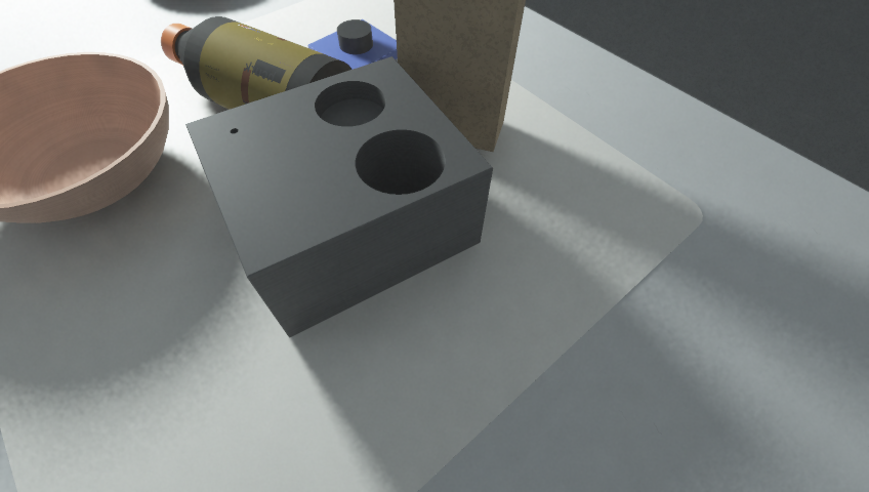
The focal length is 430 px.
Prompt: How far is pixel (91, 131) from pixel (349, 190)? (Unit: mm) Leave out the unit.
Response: 251

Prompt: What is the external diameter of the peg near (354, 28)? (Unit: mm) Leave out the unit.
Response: 30

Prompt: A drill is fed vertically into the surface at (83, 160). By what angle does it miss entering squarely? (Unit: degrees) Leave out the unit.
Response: 0

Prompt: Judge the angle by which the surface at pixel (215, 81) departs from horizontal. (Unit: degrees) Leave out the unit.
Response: 70

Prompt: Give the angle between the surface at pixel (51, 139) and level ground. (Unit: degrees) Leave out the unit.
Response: 37

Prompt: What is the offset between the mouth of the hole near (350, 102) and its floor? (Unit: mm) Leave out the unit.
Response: 13

